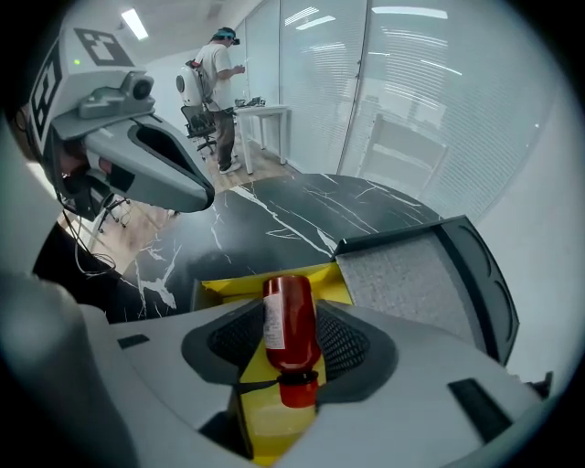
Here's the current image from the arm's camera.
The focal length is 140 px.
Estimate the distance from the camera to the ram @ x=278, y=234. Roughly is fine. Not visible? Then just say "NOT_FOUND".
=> NOT_FOUND
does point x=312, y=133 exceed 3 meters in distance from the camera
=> No.
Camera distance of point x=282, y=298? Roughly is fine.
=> Looks like 0.12 meters.
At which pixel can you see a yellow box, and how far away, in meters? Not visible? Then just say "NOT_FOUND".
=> x=228, y=289, 0.13 meters
